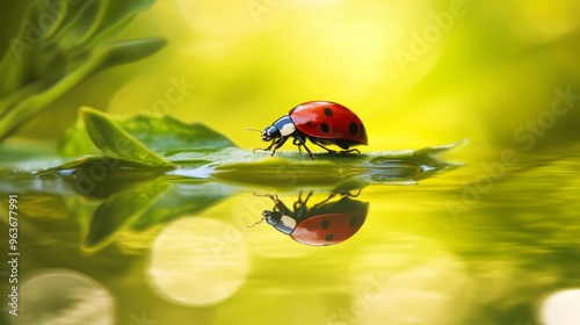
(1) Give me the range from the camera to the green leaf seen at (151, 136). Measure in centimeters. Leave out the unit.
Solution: 6.5
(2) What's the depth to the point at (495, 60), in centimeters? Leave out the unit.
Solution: 6.8
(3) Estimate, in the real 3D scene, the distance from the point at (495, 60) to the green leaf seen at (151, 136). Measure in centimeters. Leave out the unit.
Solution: 2.5
